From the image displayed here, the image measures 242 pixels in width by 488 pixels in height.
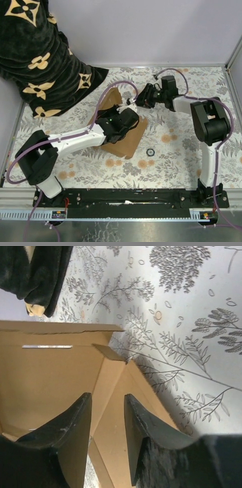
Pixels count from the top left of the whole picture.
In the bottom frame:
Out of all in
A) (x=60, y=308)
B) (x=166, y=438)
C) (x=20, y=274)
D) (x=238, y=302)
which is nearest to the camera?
(x=166, y=438)

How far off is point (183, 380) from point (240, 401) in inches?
1.86

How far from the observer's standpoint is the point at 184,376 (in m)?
0.177

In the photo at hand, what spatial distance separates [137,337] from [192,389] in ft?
0.256

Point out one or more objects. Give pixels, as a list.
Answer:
- box (39, 377)

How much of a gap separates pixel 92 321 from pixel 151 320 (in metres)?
0.129

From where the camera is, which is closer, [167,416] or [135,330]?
[167,416]

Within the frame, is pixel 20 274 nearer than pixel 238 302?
No

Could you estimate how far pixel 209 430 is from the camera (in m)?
0.164

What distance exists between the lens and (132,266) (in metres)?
0.209

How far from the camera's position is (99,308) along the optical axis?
282mm

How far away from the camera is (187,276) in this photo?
159mm

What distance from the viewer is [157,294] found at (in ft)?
0.612

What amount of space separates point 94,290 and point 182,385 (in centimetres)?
17.7

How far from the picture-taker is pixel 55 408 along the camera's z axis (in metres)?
0.300

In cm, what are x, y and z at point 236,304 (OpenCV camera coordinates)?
(6.8, -3.7, 13.2)

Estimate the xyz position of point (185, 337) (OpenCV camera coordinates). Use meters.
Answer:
(0.049, -0.023, 0.169)

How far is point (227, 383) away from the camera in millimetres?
146
